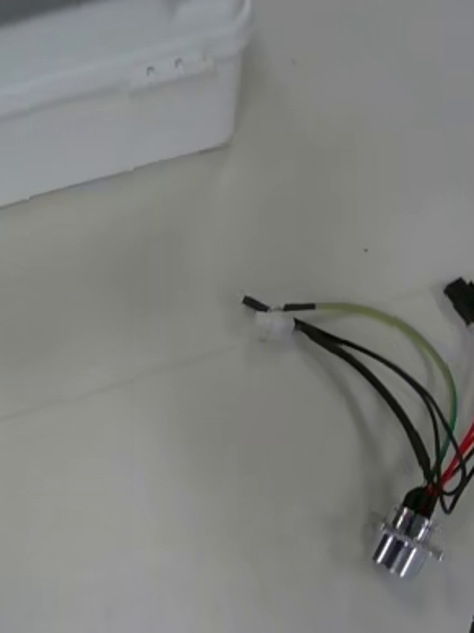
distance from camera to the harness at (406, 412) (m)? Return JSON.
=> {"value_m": 0.356}
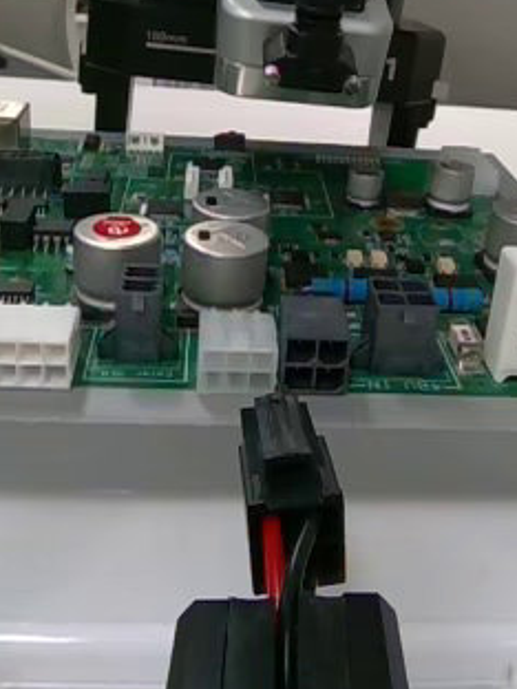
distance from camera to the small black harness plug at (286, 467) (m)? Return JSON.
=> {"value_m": 0.121}
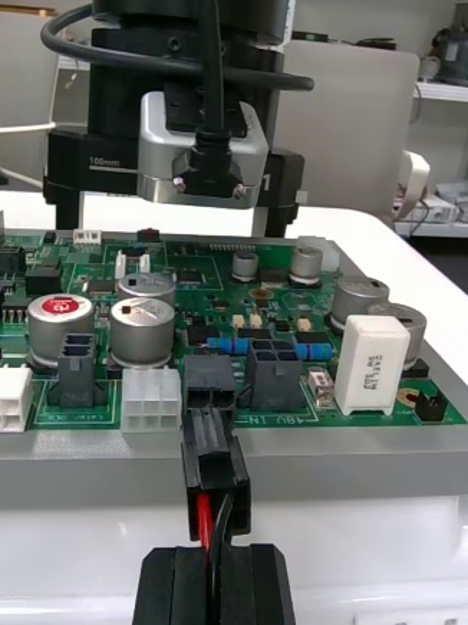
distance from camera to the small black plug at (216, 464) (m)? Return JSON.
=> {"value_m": 0.116}
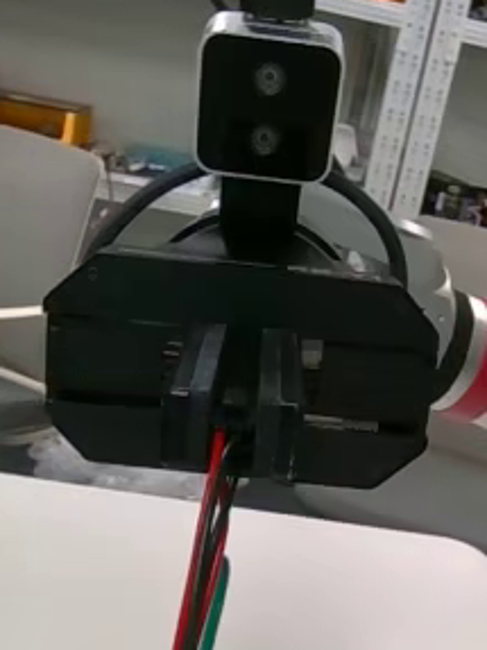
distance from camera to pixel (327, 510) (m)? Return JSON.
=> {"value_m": 1.762}
